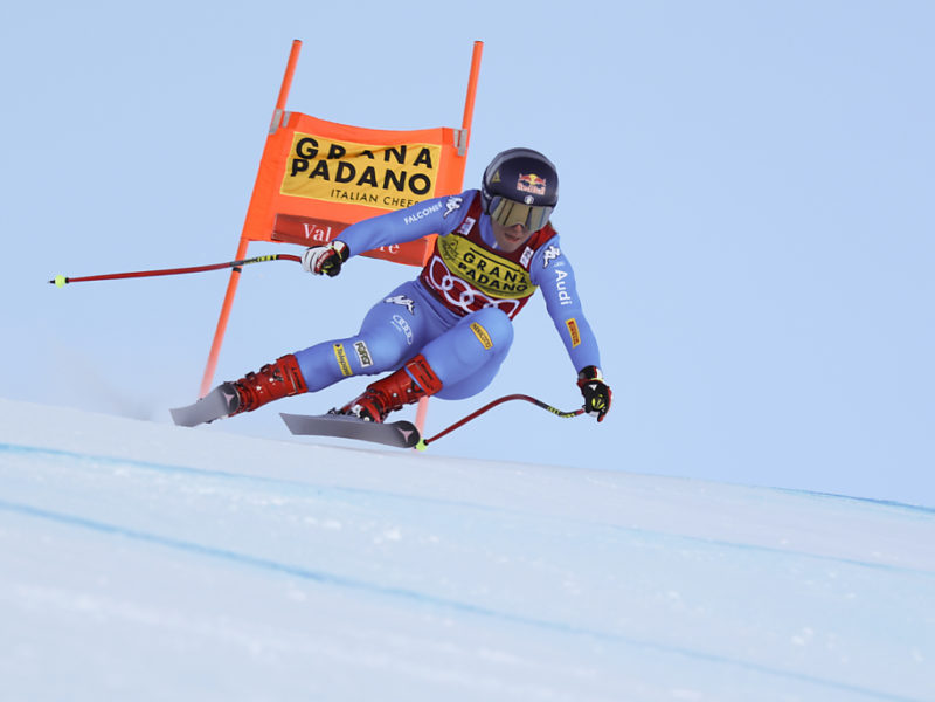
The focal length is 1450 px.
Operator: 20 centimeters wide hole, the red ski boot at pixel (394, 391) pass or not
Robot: Yes
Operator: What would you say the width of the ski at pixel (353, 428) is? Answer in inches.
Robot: 2.5 inches
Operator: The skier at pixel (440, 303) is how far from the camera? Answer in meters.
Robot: 4.846 meters
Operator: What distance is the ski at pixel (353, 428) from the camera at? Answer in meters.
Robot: 4.360 meters
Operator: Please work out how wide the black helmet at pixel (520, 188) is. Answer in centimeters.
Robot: 25.2 centimeters
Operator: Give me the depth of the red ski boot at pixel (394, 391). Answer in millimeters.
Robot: 4503 millimeters
